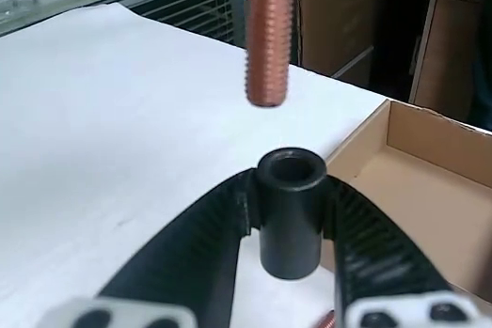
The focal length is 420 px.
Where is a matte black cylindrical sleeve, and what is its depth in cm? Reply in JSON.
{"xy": [291, 173], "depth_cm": 12.7}
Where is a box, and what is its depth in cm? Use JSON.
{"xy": [479, 198], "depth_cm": 36.1}
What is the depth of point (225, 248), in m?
0.099
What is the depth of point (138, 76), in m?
0.504
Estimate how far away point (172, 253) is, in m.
0.095
